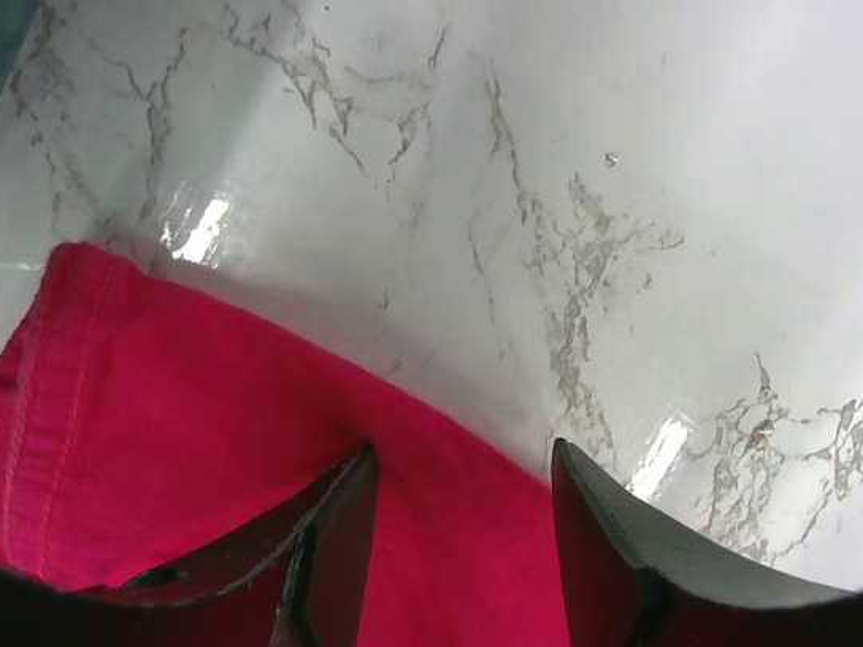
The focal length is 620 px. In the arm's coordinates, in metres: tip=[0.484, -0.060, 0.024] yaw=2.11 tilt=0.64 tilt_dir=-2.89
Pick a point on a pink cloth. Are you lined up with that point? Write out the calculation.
Pink cloth: pixel (146, 416)
Spot straight below the gripper: (458, 455)
Error right in the picture ≈ -0.070 m
Error up in the picture ≈ 0.016 m
Picture right, in the arm's axes = (cos(yaw), sin(yaw)) = (cos(2.11), sin(2.11)) = (-0.513, 0.858)
Picture up, in the arm's axes = (-sin(yaw), cos(yaw)) = (-0.858, -0.513)
Move = error right × picture right + error up × picture up = -0.070 × (-0.513, 0.858) + 0.016 × (-0.858, -0.513) = (0.022, -0.068) m
Goal = tip + move = (0.484, -0.060) + (0.022, -0.068) = (0.506, -0.128) m
Length of the move = √(0.022² + (-0.068)²) = 0.071 m
Lined up (within 0.02 m)? 0.071 ≥ 0.02, so no
